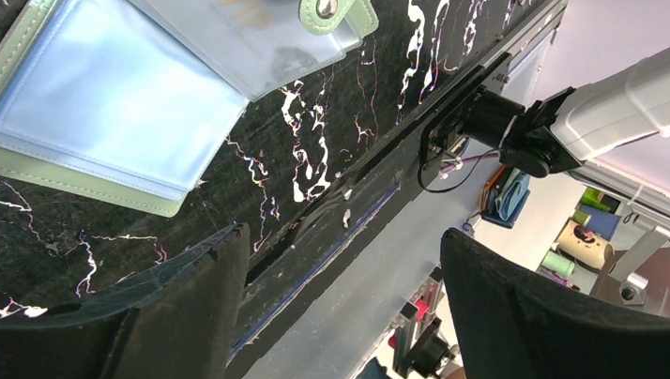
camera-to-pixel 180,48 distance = 17 centimetres
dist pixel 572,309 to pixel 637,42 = 69 centimetres
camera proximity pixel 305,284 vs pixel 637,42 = Pixel 305,284
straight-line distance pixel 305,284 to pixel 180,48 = 29 centimetres
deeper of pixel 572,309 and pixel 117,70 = Pixel 117,70
